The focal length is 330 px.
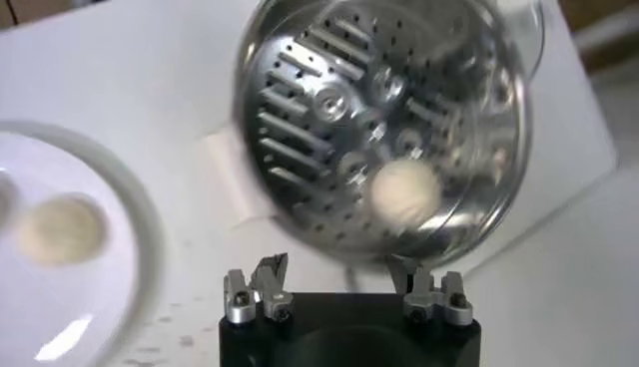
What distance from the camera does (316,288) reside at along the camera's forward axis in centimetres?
49.6

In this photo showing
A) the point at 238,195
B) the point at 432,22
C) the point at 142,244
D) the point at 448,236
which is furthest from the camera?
the point at 142,244

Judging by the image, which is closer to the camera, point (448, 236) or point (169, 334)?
point (448, 236)

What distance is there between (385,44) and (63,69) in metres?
0.402

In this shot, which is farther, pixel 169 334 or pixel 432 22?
pixel 169 334

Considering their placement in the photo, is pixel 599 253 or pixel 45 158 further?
pixel 599 253

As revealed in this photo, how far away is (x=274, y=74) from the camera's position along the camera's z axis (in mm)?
335

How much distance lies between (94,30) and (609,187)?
2.980 ft

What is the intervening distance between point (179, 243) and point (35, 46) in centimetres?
30.2

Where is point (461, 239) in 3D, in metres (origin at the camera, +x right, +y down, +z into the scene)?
(0.138, 0.052, 0.329)

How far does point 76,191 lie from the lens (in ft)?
1.319

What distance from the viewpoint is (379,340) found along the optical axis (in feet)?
0.433

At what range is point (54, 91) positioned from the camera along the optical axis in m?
0.412

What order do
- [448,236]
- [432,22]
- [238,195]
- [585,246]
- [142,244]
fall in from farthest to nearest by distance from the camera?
1. [585,246]
2. [142,244]
3. [432,22]
4. [448,236]
5. [238,195]

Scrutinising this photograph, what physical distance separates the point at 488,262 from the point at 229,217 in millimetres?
483

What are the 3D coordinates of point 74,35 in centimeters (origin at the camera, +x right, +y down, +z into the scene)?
(-31.9, -19.5, 42.0)

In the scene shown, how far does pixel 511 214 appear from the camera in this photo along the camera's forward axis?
605 mm

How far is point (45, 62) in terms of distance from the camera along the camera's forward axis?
0.410m

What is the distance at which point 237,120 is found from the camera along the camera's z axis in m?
0.261

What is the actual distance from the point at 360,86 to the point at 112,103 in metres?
0.325

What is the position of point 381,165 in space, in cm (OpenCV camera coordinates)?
(6.5, -2.5, 36.6)

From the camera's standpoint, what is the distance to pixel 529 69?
0.625 meters

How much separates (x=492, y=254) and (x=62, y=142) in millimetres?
680
